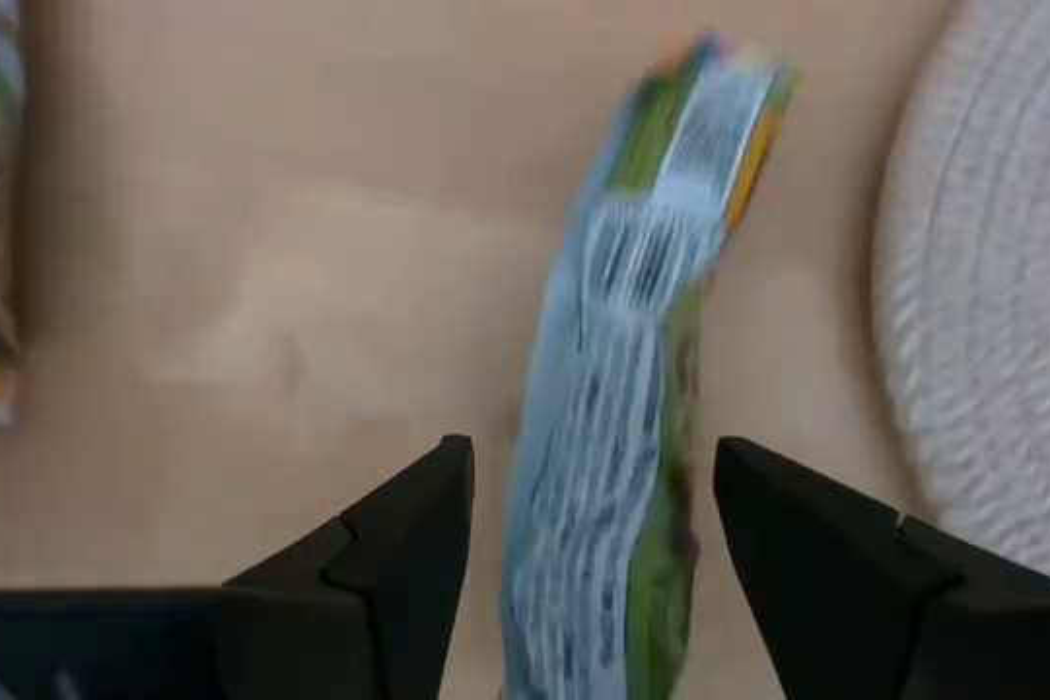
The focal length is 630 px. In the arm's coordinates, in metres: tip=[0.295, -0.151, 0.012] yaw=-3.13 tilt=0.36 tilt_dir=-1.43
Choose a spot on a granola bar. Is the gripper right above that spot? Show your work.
Granola bar: at (621, 370)
Spot straight below the gripper: (594, 459)
Error right in the picture ≈ 0.003 m
Error up in the picture ≈ 0.015 m
Picture right, in the arm's axes = (cos(yaw), sin(yaw)) = (cos(-3.13), sin(-3.13)) = (-1.000, -0.012)
Picture up, in the arm's axes = (-sin(yaw), cos(yaw)) = (0.012, -1.000)
Move = error right × picture right + error up × picture up = 0.003 × (-1.000, -0.012) + 0.015 × (0.012, -1.000) = (-0.003, -0.015) m
Goal = tip + move = (0.295, -0.151) + (-0.003, -0.015) = (0.292, -0.166) m
Length of the move = √((-0.003)² + (-0.015)²) = 0.015 m
Lined up (within 0.02 m)? 0.015 < 0.02, so yes
